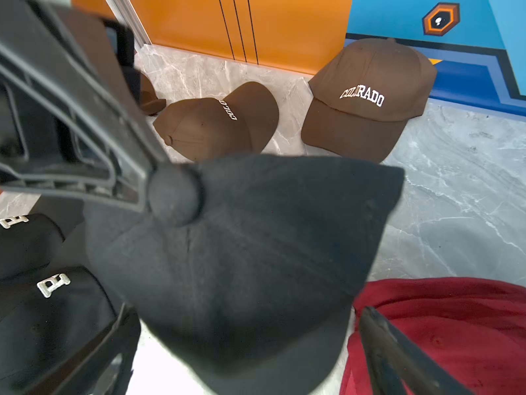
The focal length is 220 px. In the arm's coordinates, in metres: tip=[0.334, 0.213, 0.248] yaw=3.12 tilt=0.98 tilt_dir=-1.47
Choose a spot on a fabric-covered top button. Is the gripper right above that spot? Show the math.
Fabric-covered top button: at (174, 194)
Where the gripper would land: (282, 323)
Error right in the picture ≈ -0.010 m
Error up in the picture ≈ 0.026 m
Picture right, in the arm's axes = (cos(yaw), sin(yaw)) = (cos(3.12), sin(3.12)) = (-1.000, 0.022)
Picture up, in the arm's axes = (-sin(yaw), cos(yaw)) = (-0.022, -1.000)
Move = error right · picture right + error up · picture up = -0.010 · (-1.000, 0.022) + 0.026 · (-0.022, -1.000) = (0.009, -0.026) m
Goal = tip + move = (0.334, 0.213) + (0.009, -0.026) = (0.343, 0.187) m
Length of the move = √(0.009² + (-0.026)²) = 0.028 m
Lined up (within 0.02 m)? 0.028 ≥ 0.02, so no
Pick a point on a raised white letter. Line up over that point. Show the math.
Raised white letter: at (53, 284)
Where the gripper would land: (282, 323)
Error right in the picture ≈ -0.305 m
Error up in the picture ≈ 0.041 m
Picture right, in the arm's axes = (cos(yaw), sin(yaw)) = (cos(3.12), sin(3.12)) = (-1.000, 0.022)
Picture up, in the arm's axes = (-sin(yaw), cos(yaw)) = (-0.022, -1.000)
Move = error right · picture right + error up · picture up = -0.305 · (-1.000, 0.022) + 0.041 · (-0.022, -1.000) = (0.304, -0.048) m
Goal = tip + move = (0.334, 0.213) + (0.304, -0.048) = (0.638, 0.165) m
Length of the move = √(0.304² + (-0.048)²) = 0.308 m
Already lined up (within 0.02 m)? 0.308 ≥ 0.02, so no
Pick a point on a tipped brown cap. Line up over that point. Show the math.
Tipped brown cap: at (217, 123)
Where the gripper would land: (282, 323)
Error right in the picture ≈ -0.084 m
Error up in the picture ≈ 0.270 m
Picture right, in the arm's axes = (cos(yaw), sin(yaw)) = (cos(3.12), sin(3.12)) = (-1.000, 0.022)
Picture up, in the arm's axes = (-sin(yaw), cos(yaw)) = (-0.022, -1.000)
Move = error right · picture right + error up · picture up = -0.084 · (-1.000, 0.022) + 0.270 · (-0.022, -1.000) = (0.078, -0.272) m
Goal = tip + move = (0.334, 0.213) + (0.078, -0.272) = (0.412, -0.059) m
Length of the move = √(0.078² + (-0.272)²) = 0.283 m
Already lined up (within 0.02 m)? 0.283 ≥ 0.02, so no
